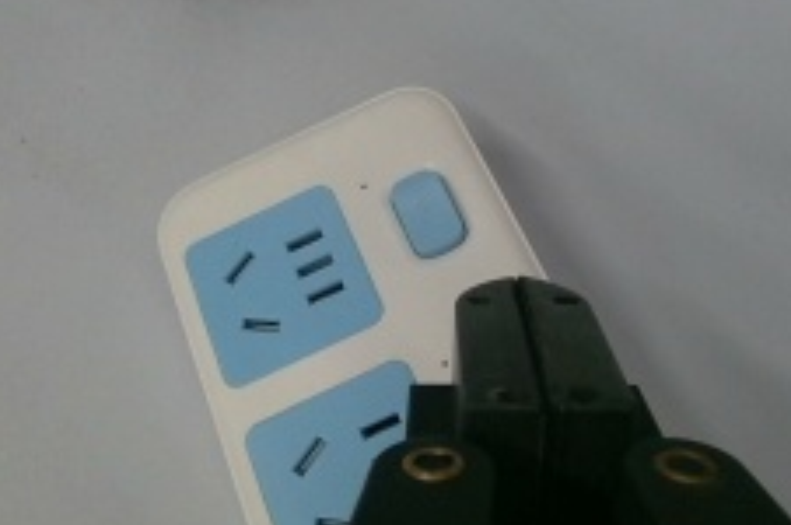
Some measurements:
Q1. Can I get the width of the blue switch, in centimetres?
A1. 1.3 cm

